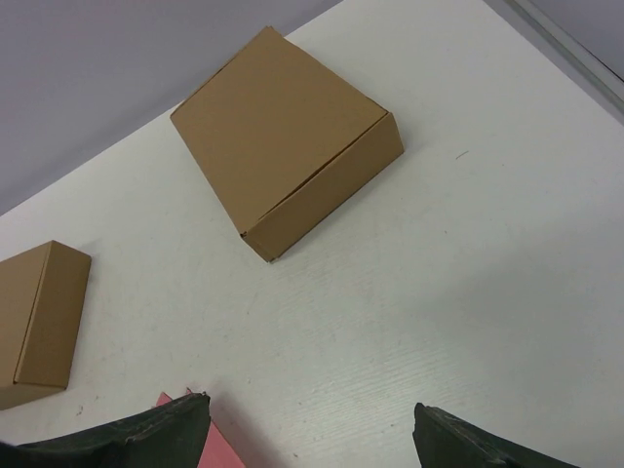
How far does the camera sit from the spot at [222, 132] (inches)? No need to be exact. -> 15 inches
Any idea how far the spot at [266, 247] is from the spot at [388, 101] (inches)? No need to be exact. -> 7 inches
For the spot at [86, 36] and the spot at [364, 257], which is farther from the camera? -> the spot at [86, 36]
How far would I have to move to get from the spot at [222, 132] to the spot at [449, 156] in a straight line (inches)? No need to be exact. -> 8 inches
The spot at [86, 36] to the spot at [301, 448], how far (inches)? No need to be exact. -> 20 inches
